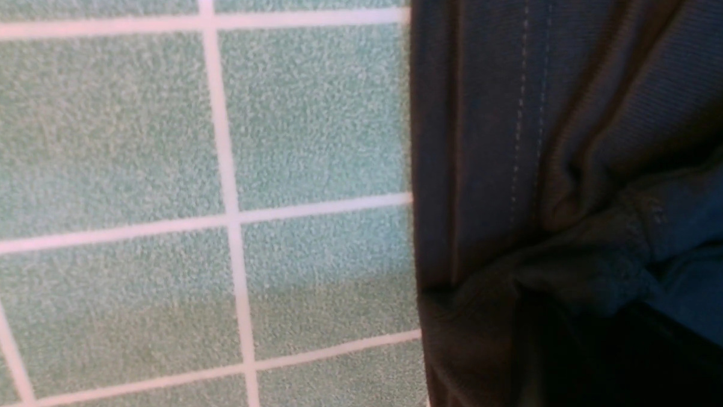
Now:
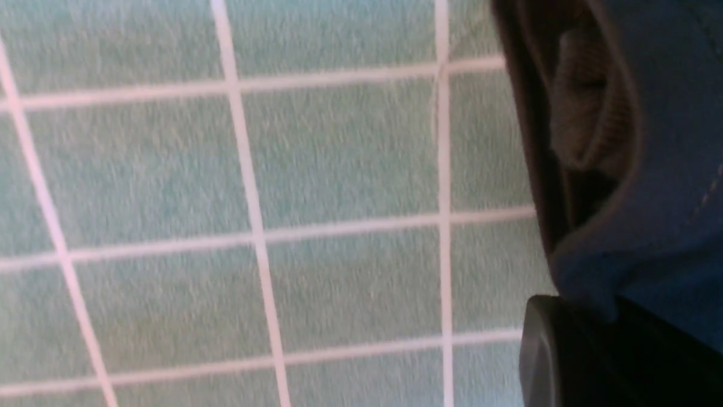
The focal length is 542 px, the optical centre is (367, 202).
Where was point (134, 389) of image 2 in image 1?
out of view
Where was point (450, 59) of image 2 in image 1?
out of view
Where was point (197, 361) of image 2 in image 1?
out of view
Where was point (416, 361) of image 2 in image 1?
[151, 64]
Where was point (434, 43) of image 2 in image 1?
out of view
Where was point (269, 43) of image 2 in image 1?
out of view
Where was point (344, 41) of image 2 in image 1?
out of view
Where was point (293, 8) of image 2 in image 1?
out of view
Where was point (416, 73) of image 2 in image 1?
out of view
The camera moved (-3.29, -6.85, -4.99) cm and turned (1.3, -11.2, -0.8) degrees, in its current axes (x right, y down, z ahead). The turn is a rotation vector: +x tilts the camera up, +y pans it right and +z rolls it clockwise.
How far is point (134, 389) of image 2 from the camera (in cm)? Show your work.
Same point in image 1: out of view, so can't triangulate
Estimated depth: about 15.1 cm
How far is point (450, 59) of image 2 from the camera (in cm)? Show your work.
Same point in image 1: out of view, so can't triangulate
Estimated depth: about 12.3 cm
